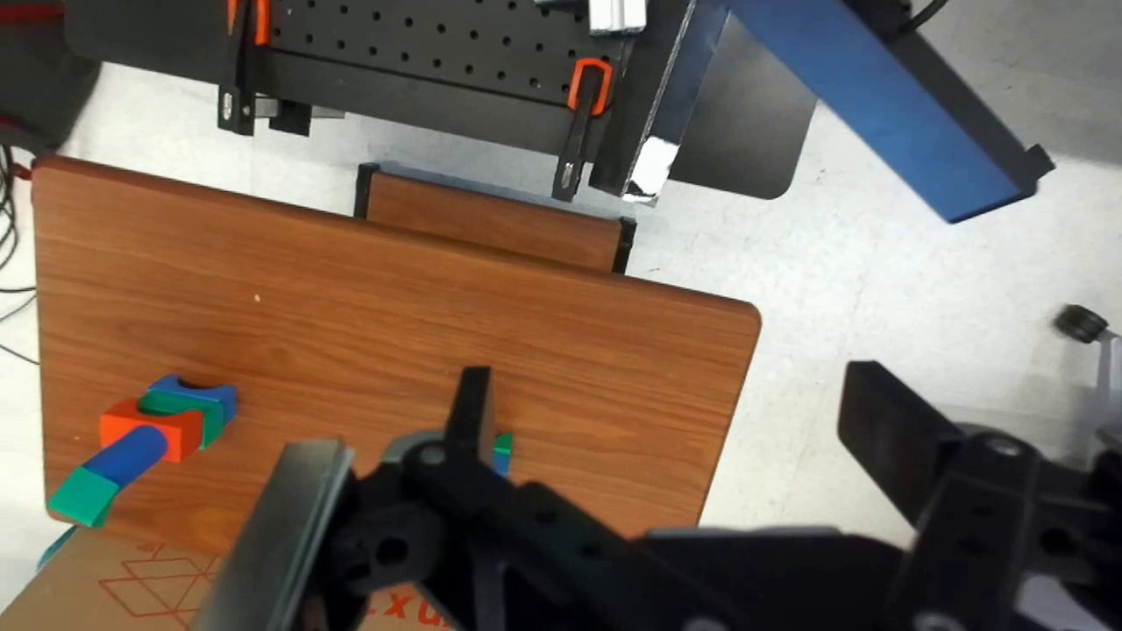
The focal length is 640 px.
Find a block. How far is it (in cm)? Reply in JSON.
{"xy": [83, 496], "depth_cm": 42.6}
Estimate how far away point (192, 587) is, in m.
0.60
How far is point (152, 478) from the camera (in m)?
0.59
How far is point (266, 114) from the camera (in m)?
0.55
